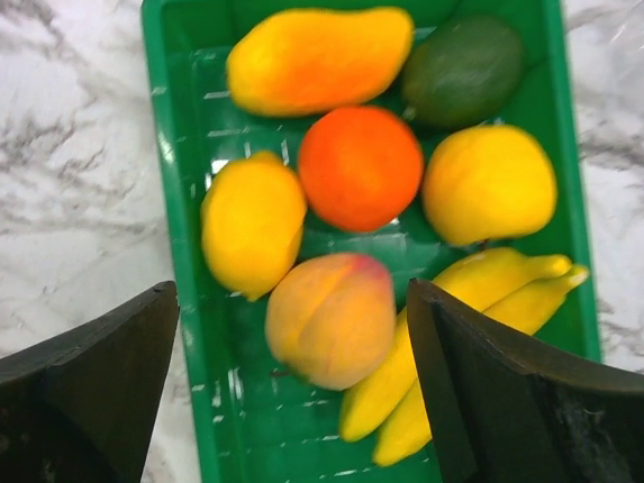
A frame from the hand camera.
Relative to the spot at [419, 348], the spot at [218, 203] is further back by one hundred seven millimetres.
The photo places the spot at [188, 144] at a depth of two hundred sixty-seven millimetres.
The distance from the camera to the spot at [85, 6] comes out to two hundred ninety-five millimetres.
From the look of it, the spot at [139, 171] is three hundred one millimetres from the camera.
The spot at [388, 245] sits three hundred fifteen millimetres from the camera.
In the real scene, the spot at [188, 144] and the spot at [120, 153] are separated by sixty-five millimetres, point to point.
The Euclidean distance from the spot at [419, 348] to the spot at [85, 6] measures three hundred seventeen millimetres.
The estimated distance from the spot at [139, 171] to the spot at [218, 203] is ninety-two millimetres.
